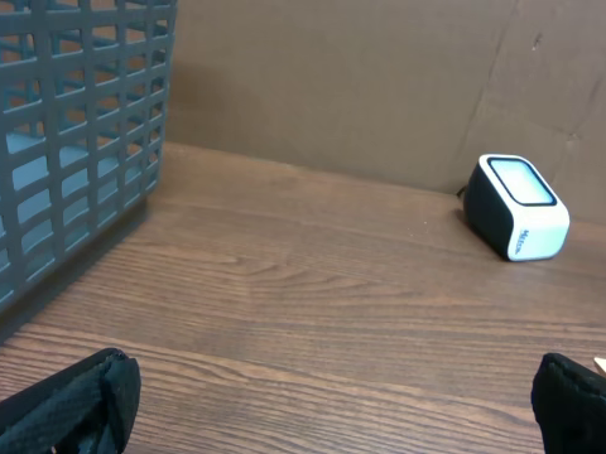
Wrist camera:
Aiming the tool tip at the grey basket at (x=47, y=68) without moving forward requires 152 mm left and 53 mm up.
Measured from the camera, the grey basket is 221 mm away.
